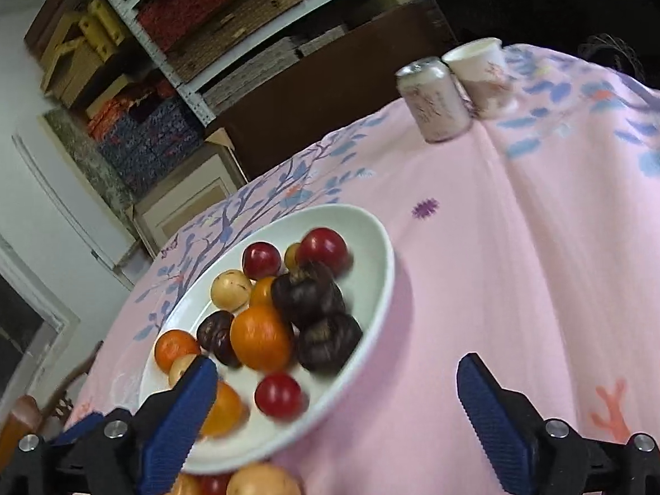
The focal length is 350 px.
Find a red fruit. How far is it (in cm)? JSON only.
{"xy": [279, 395], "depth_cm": 18.6}
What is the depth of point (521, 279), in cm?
18.6
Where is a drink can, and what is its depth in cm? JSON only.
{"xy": [425, 82], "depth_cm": 32.5}
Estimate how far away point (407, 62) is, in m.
0.952
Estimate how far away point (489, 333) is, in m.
0.176
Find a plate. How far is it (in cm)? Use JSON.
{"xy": [365, 286], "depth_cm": 24.3}
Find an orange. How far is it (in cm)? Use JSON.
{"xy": [260, 334], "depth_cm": 21.4}
